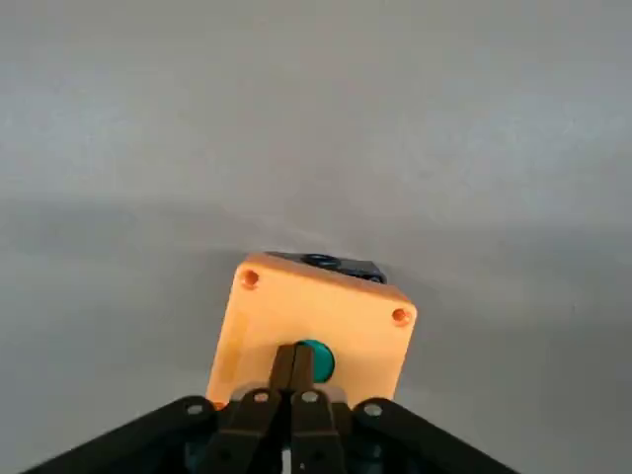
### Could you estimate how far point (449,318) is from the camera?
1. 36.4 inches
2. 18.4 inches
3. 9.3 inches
3.

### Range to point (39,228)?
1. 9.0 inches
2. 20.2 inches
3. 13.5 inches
1.

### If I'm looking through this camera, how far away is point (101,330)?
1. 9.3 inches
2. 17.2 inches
1.

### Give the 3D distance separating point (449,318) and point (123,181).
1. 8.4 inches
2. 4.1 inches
1.

